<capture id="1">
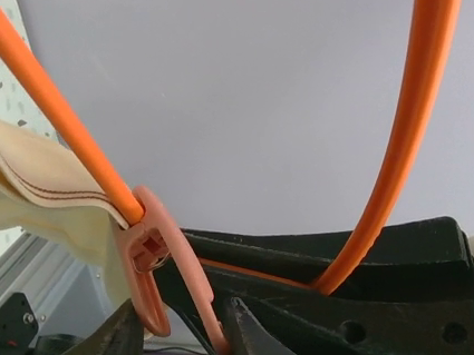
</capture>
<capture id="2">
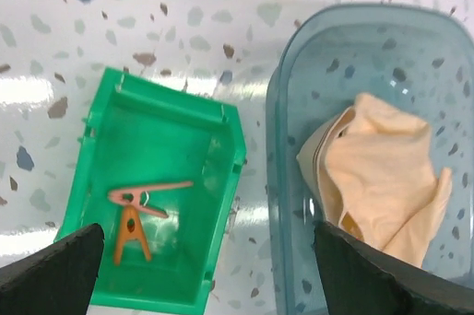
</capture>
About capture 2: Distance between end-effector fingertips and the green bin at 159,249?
21.4 centimeters
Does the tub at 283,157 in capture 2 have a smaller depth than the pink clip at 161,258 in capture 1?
nope
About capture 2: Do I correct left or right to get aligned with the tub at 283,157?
right
